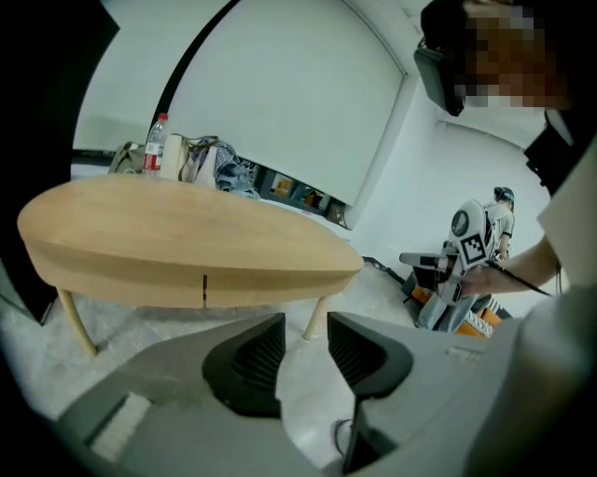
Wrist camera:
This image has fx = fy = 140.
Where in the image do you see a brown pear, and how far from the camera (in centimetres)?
I'd need a view that shows the brown pear, and this one doesn't.
